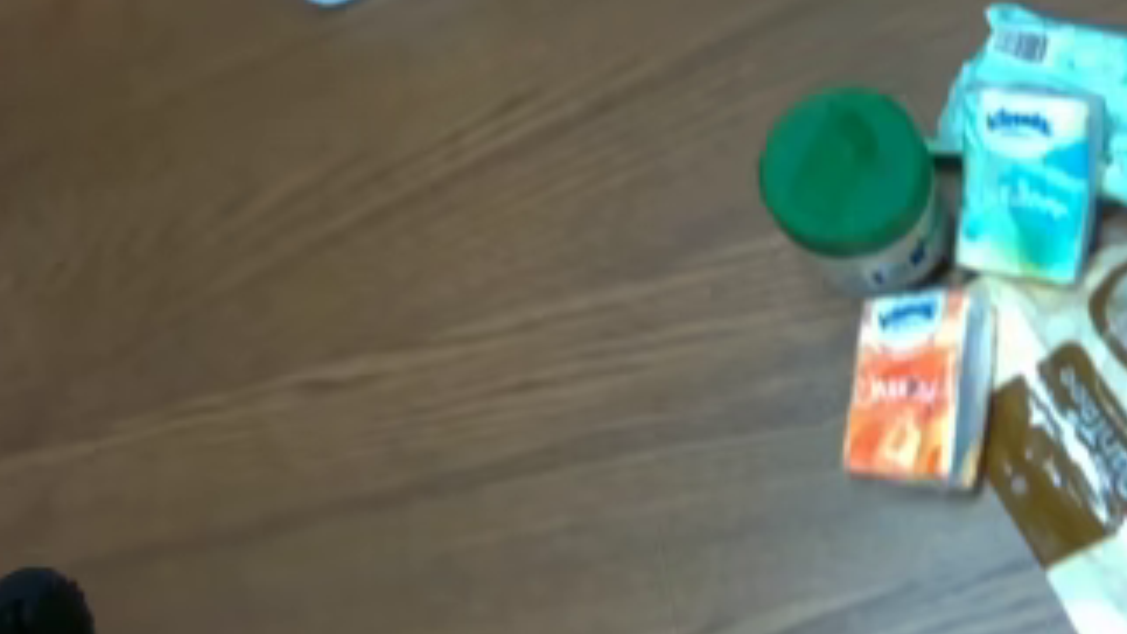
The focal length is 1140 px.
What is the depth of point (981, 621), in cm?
44.4
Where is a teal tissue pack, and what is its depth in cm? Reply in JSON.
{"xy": [1030, 127], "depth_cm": 44.0}
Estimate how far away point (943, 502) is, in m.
0.464
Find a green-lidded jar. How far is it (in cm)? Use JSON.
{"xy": [845, 169], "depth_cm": 43.9}
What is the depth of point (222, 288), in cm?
64.9
